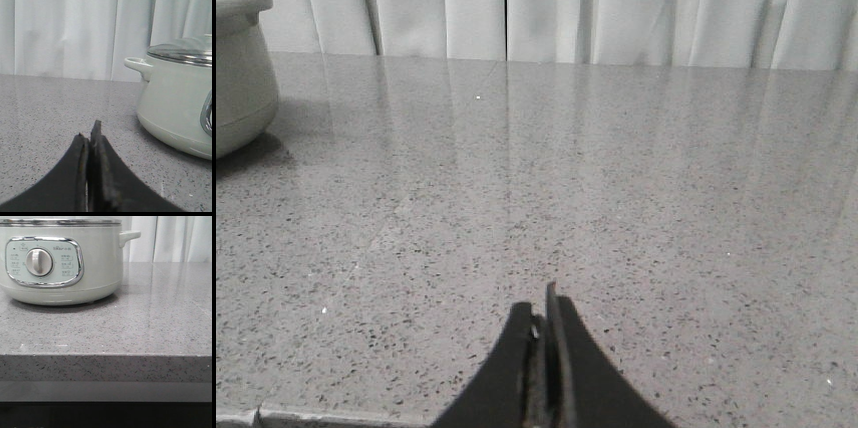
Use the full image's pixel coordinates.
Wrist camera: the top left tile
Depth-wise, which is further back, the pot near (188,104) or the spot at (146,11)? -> spot at (146,11)
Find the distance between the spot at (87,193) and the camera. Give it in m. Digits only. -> 0.115
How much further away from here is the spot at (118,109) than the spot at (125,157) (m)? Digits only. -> 0.190
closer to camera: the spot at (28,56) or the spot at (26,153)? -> spot at (26,153)
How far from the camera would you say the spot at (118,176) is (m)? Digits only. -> 0.081
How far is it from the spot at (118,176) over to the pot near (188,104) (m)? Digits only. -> 0.253
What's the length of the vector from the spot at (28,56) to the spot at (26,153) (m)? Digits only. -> 0.501
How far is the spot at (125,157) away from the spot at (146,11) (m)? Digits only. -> 0.539
